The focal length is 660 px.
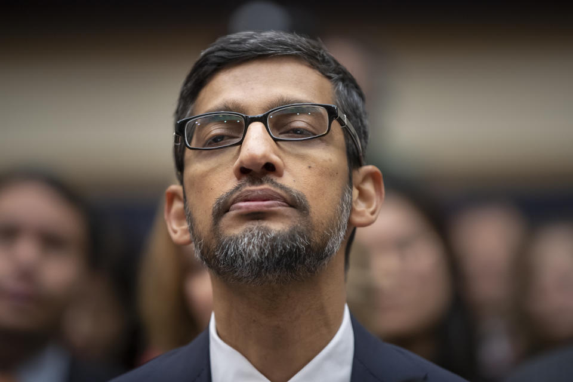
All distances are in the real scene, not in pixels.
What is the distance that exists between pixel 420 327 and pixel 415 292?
220 mm

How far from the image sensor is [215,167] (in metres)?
2.84

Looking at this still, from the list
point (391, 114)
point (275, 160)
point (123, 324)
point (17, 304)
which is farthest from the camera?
point (391, 114)

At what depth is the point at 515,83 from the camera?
8750mm

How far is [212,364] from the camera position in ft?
9.56

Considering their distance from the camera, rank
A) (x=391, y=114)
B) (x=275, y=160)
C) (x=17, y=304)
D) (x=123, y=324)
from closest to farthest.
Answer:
1. (x=275, y=160)
2. (x=17, y=304)
3. (x=123, y=324)
4. (x=391, y=114)

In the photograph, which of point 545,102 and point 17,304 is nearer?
point 17,304

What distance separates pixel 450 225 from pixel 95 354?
120 inches

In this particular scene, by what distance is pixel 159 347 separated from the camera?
13.4ft

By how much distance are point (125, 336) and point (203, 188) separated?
2493 mm

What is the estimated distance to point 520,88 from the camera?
344 inches

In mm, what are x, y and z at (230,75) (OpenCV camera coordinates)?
(-254, -526, 3000)

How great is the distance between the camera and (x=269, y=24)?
13.6 feet

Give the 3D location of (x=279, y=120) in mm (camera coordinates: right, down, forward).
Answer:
(-32, -301, 2826)

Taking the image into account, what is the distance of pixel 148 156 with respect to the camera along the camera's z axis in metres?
8.37

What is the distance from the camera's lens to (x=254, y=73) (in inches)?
116

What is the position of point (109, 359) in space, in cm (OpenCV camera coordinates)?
(-128, 122, 476)

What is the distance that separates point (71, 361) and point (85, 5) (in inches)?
223

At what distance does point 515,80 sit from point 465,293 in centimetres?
492

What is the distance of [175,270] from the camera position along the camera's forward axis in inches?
156

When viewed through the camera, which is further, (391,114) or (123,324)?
(391,114)

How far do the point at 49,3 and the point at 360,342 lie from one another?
7.17 metres
